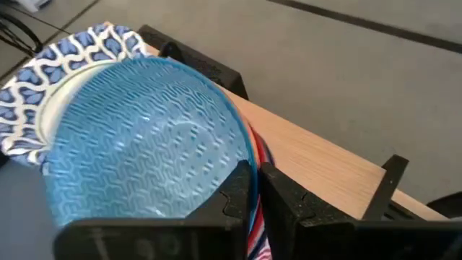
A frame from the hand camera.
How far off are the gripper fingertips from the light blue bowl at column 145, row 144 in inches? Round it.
3
